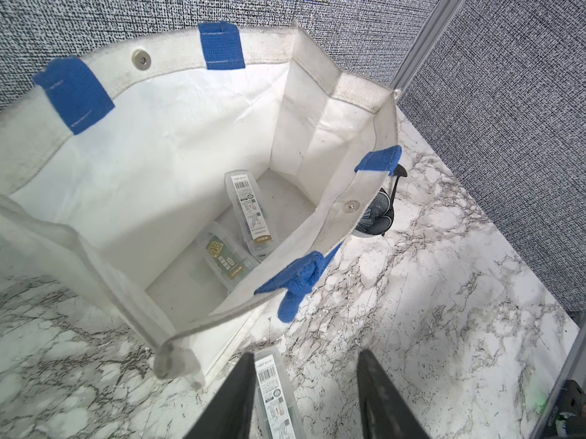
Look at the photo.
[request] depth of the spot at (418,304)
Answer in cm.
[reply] Along the camera's viewing axis, the spot at (418,304) is 42.1 cm out.
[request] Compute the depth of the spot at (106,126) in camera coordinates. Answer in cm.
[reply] The depth of the spot at (106,126) is 19.7 cm.
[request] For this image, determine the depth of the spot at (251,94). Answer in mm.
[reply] The camera is separated from the spot at (251,94) by 287 mm.
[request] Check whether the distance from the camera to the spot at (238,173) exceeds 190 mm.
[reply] yep
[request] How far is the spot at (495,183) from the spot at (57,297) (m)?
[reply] A string stretched from the spot at (495,183) to the spot at (57,297) would measure 0.881 m.
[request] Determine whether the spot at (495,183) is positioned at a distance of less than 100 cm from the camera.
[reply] yep
